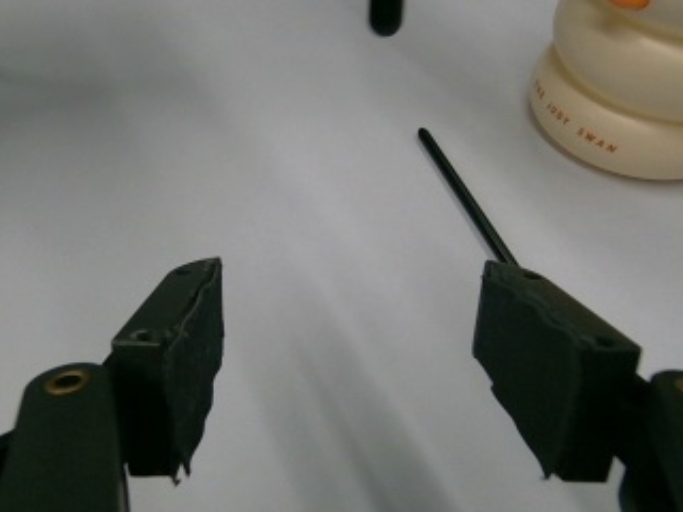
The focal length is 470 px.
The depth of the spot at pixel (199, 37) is 30.8 centimeters.
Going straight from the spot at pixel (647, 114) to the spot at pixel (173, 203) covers 21.1 centimeters.
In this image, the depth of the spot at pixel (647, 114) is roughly 19.6 centimeters.
